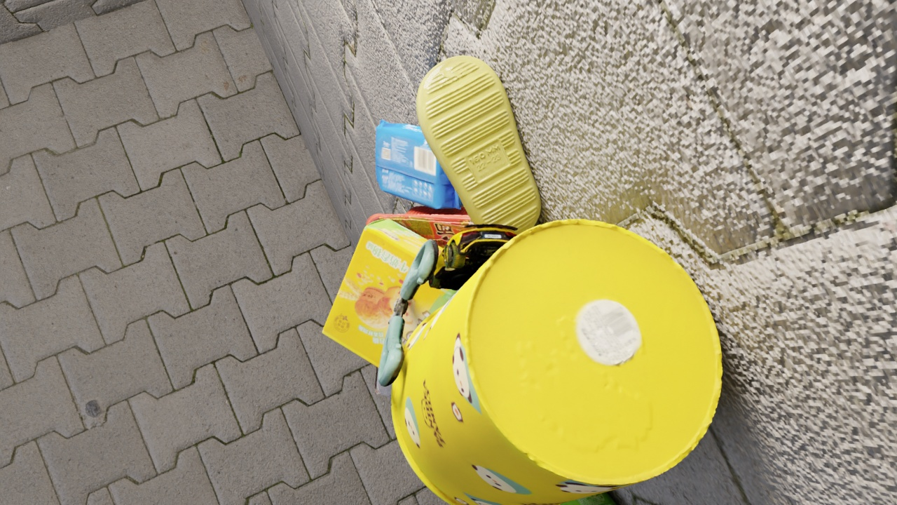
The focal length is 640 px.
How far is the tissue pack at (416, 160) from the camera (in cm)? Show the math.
Edges: (382, 120), (431, 208)
Actual span across the view ≈ 13.2 cm
Span in pixels = √((431 - 382)² + (208 - 120)²) = 101 px
Distance = focal length × actual span / span in pixels = 640 × 13.2 / 101 = 83.6 cm
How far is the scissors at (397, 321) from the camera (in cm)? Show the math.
Edges: (430, 240), (381, 385)
Actual span across the view ≈ 15.6 cm
Span in pixels = √((430 - 381)² + (385 - 240)²) = 153 px
Distance = focal length × actual span / span in pixels = 640 × 15.6 / 153 = 65.3 cm
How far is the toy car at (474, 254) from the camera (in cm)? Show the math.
Edges: (430, 286), (496, 224)
Actual span across the view ≈ 9.1 cm
Span in pixels = √((496 - 430)² + (286 - 224)²) = 91 px
Distance = focal length × actual span / span in pixels = 640 × 9.1 / 91 = 64.0 cm
